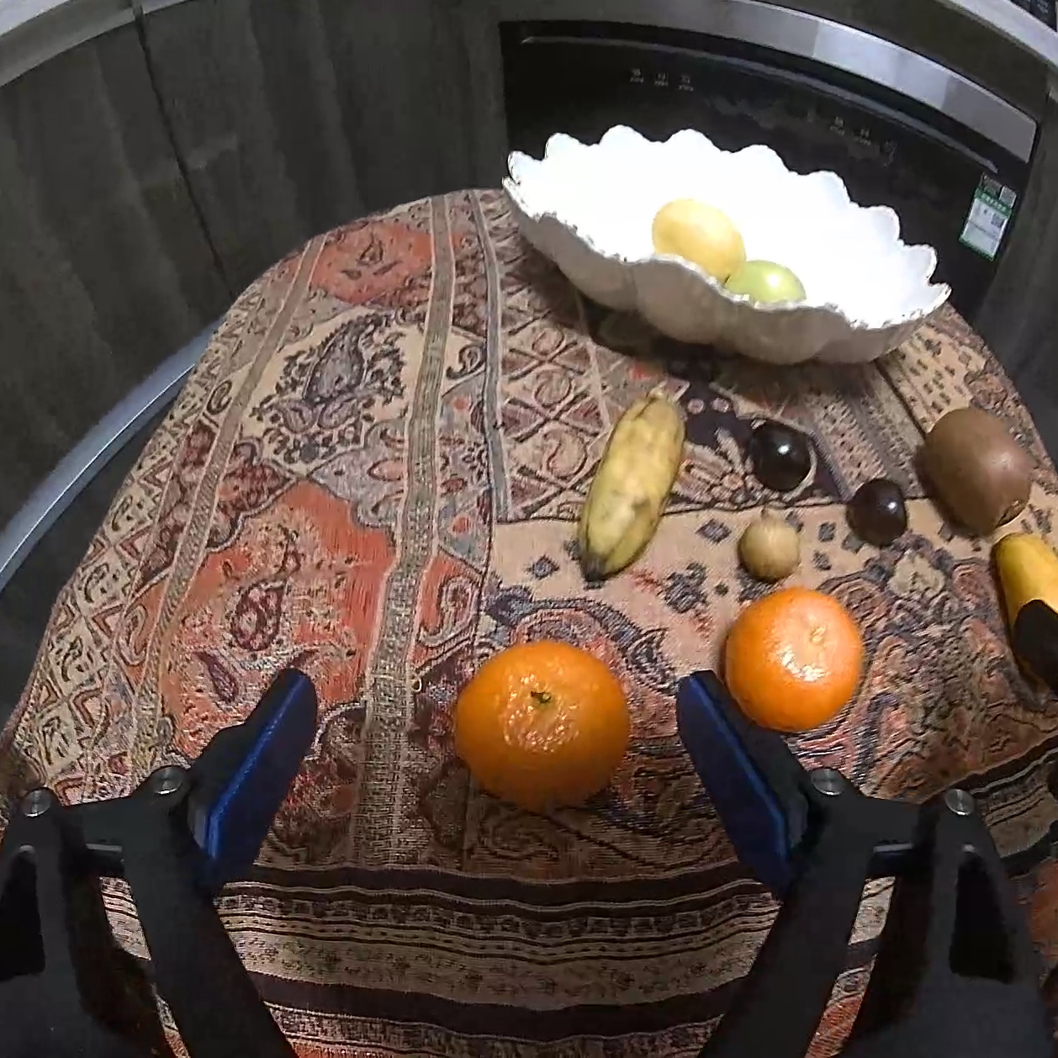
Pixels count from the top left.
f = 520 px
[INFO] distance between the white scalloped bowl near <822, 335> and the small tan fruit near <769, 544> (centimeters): 10.3
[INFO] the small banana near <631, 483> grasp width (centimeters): 2.8
